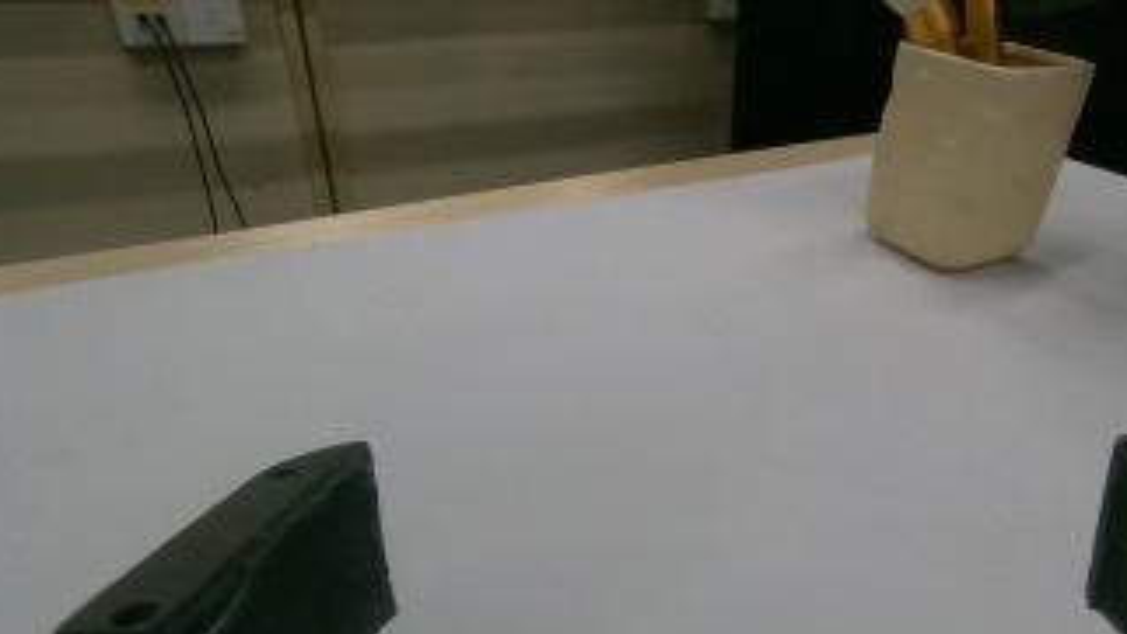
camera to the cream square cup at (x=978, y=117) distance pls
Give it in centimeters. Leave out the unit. 37.5
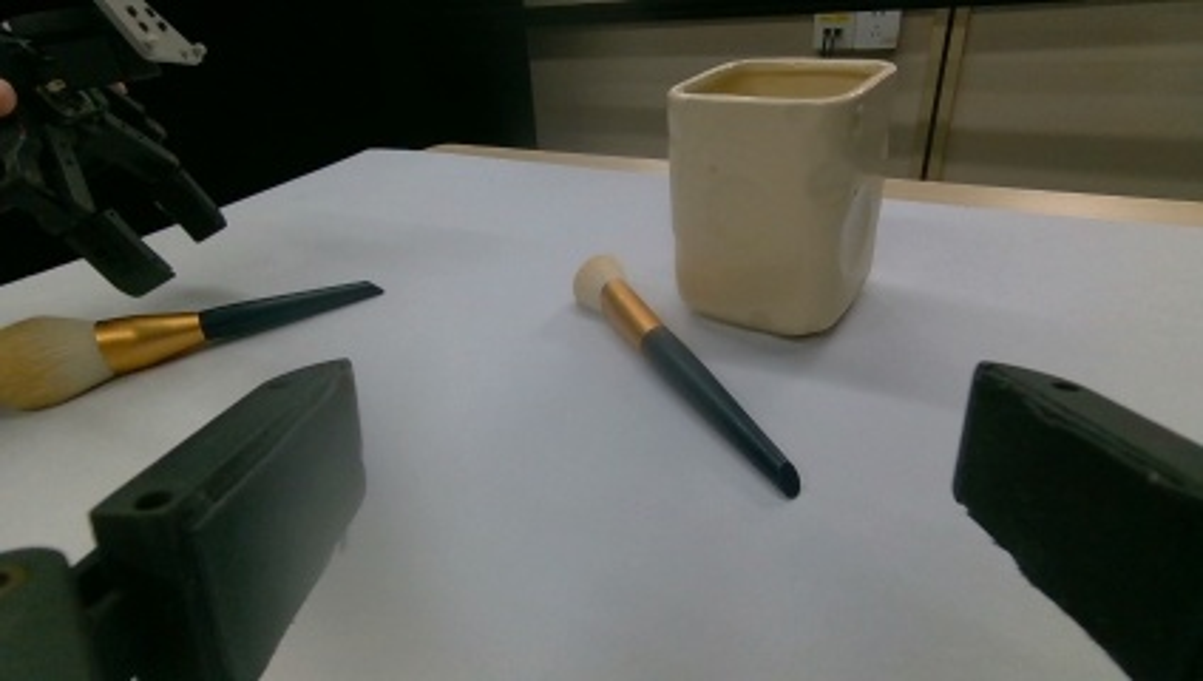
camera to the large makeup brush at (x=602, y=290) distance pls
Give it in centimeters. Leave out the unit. 31.3
